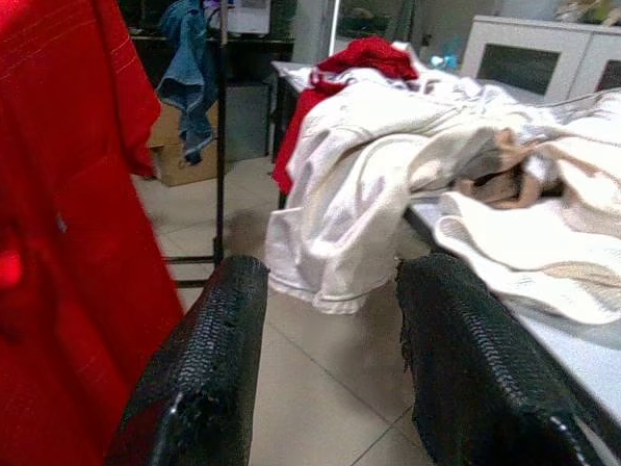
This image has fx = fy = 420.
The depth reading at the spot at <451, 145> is 0.413 metres.
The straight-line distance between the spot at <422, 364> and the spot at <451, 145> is 0.366 metres.
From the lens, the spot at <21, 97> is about 0.283 metres away.
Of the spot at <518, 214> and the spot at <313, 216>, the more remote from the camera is the spot at <313, 216>.
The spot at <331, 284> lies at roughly 0.396 metres from the camera.
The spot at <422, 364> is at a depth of 0.084 metres.
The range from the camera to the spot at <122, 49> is 0.377 metres.
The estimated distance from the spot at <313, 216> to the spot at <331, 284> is 0.094 metres.
